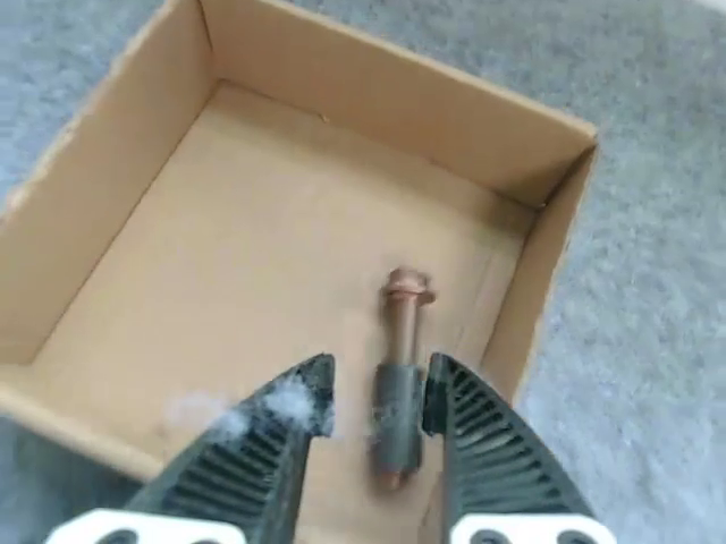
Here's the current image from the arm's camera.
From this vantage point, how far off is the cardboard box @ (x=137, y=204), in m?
0.203
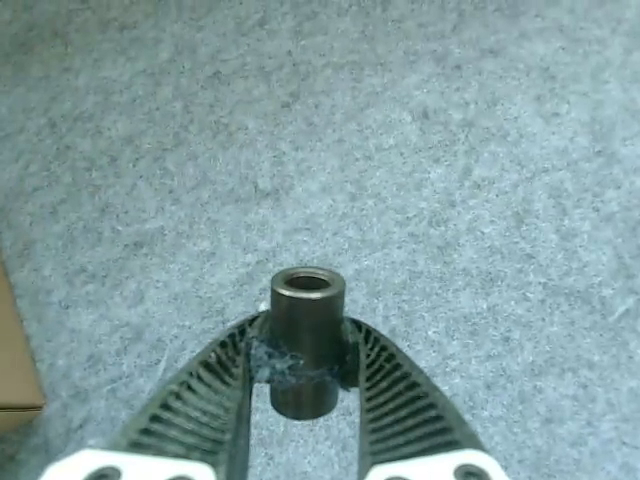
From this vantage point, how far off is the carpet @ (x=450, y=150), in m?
0.231
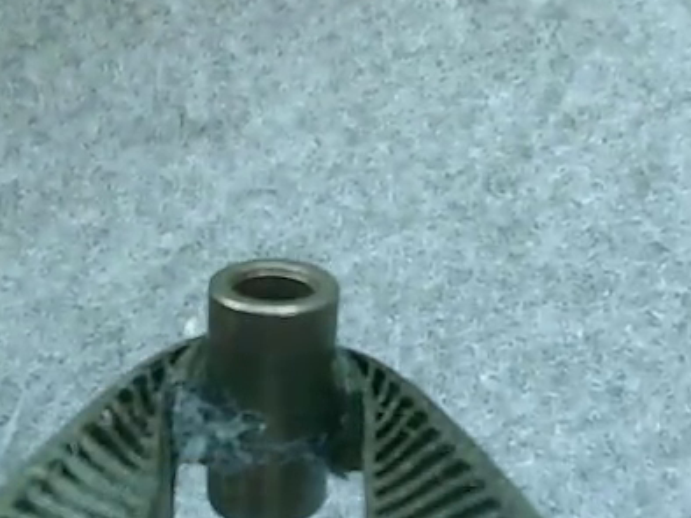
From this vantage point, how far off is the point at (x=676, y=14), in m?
0.231
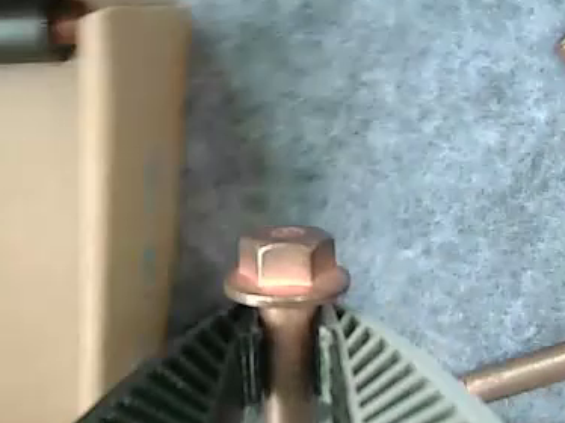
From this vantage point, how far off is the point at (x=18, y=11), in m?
0.167
